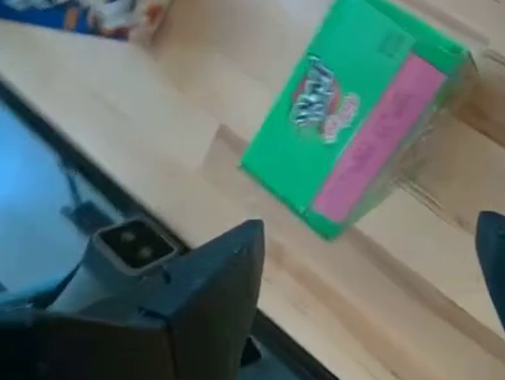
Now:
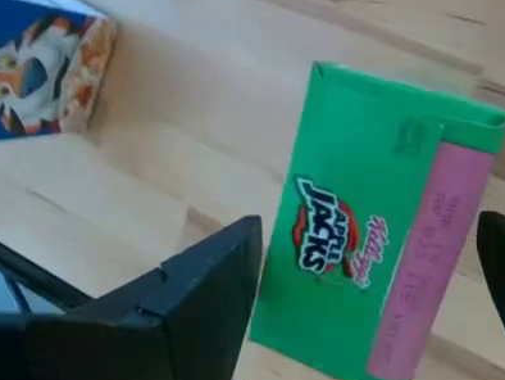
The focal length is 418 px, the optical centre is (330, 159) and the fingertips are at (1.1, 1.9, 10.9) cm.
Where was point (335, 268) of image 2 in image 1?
[314, 124]
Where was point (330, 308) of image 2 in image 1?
[301, 153]
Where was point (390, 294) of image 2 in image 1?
[344, 152]
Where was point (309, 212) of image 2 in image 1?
[308, 80]
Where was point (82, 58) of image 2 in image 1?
out of view
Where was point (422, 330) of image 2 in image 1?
[359, 187]
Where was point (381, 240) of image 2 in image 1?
[351, 111]
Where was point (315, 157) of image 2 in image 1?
[327, 43]
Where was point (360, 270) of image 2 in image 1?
[331, 129]
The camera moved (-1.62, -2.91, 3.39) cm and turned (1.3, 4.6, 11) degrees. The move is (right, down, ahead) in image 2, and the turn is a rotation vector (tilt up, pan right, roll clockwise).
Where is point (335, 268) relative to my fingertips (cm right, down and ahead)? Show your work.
Same point in image 1: (314, 124)
Lens distortion: small
With the camera's turn undone = (314, 124) rotated by (-1.3, -4.6, -11) degrees = (275, 140)
Parallax in y = 140 - 268 = -128 px
Pixels from centre = 140 - 159 = -19 px
Depth = (focal length * move down - pixels from centre * move ahead) / parallax = (418 * (-2.91) - (-19) * 3.39) / (-128) = (-1216.38 - (-64.41)) / (-128) = -1151.97 / (-128) = 9.0 cm
Right of the camera = (x - centre x) * depth / focal length = (335 - 330) * 9.0 / 418 = 0.1 cm
Down from the camera = (y - centre y) * depth / focal length = (268 - 159) * 9.0 / 418 = 2.3 cm
From the fingertips = (right, down, depth) - fingertips = (0.1, 2.3, 9.0) - (1.1, 1.9, 10.9) = (-1.0, 0.4, -1.9) cm
If I closed now, would that point be between the fingertips? yes
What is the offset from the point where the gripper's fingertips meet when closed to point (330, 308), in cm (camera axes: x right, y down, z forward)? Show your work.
Same point in image 1: (301, 153)
Lens distortion: small
With the camera's turn undone = (301, 153) rotated by (-1.3, -4.6, -11) degrees = (268, 171)
Parallax in y = 171 - 308 = -137 px
Pixels from centre = 171 - 159 = 12 px
Depth = (focal length * move down - pixels from centre * move ahead) / parallax = (418 * (-2.91) - 12 * 3.39) / (-137) = (-1216.38 - 40.68) / (-137) = -1257.06 / (-137) = 9.2 cm
Right of the camera = (x - centre x) * depth / focal length = (330 - 330) * 9.2 / 418 = 0.0 cm
Down from the camera = (y - centre y) * depth / focal length = (308 - 159) * 9.2 / 418 = 3.3 cm
From the fingertips = (right, down, depth) - fingertips = (0.0, 3.3, 9.2) - (1.1, 1.9, 10.9) = (-1.1, 1.4, -1.7) cm
If I closed now, would that point be between the fingertips? yes
